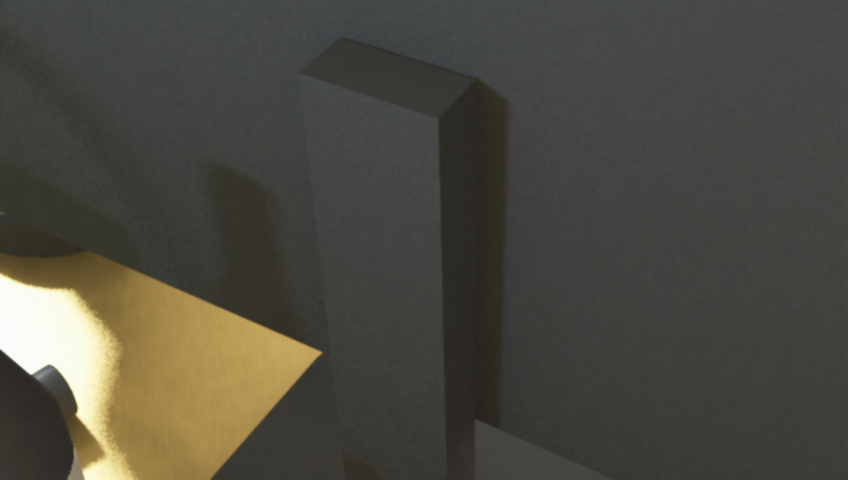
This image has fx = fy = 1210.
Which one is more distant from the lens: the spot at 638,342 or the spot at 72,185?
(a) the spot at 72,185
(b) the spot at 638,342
a
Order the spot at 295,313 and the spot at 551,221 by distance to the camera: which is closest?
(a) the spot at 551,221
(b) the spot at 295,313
a
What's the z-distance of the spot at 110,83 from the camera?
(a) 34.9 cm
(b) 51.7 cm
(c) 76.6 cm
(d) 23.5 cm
b
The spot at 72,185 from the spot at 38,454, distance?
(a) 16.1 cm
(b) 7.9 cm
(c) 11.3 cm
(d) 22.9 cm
a
